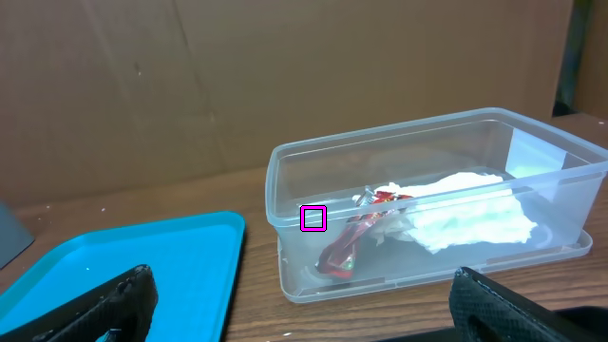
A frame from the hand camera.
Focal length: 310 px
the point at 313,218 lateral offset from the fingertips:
10mm right.
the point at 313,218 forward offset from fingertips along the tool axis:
157mm.
